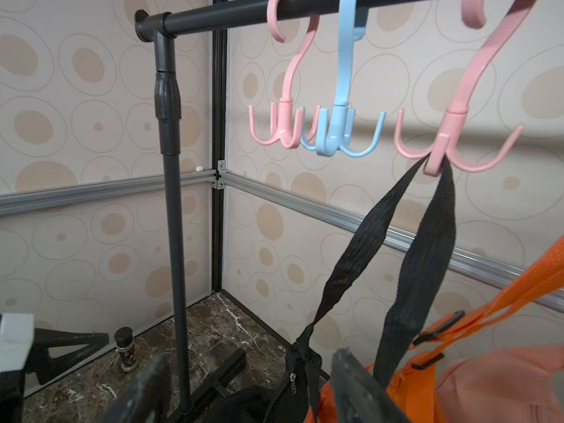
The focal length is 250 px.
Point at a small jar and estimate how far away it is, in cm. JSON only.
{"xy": [127, 350], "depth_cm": 62.1}
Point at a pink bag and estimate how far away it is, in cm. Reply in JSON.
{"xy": [498, 387], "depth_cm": 26.5}
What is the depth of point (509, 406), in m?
0.27
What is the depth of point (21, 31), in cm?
43.1
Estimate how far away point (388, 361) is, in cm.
18.4
